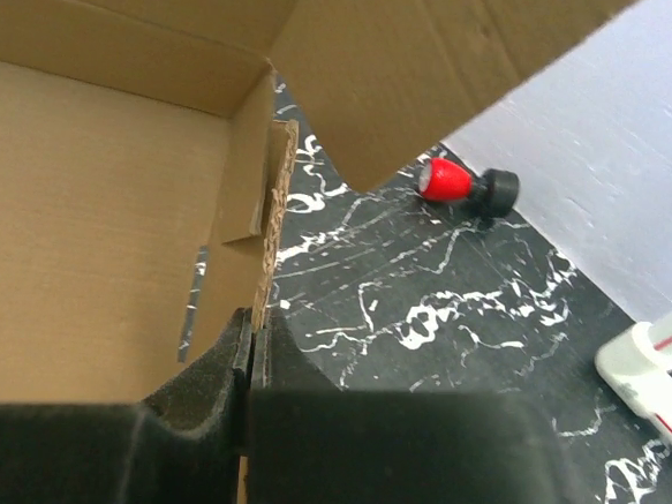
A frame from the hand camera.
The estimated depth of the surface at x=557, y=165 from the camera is 445 millimeters.
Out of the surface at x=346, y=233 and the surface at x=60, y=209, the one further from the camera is the surface at x=346, y=233.
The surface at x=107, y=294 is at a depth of 191 millimeters.
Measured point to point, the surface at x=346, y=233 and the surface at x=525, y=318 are 151 millimeters apart.
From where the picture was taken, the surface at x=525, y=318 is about 398 millimeters away.
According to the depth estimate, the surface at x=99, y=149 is 190 millimeters from the camera.
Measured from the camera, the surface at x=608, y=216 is 431 millimeters away.
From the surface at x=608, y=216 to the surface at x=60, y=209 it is 410 millimeters.
